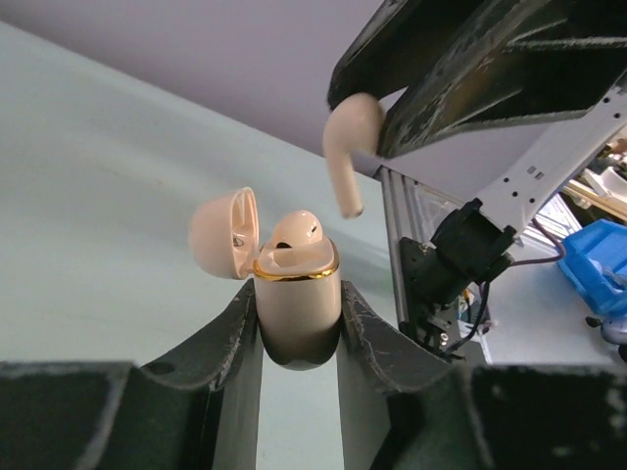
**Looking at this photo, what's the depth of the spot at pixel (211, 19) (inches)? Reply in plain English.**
Along the camera's viewing axis, the spot at pixel (211, 19) is 25.9 inches out.

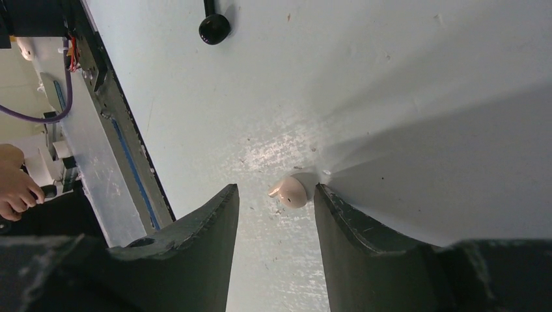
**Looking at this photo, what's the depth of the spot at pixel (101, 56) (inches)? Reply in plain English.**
Along the camera's viewing axis, the spot at pixel (101, 56) is 13.1 inches out.

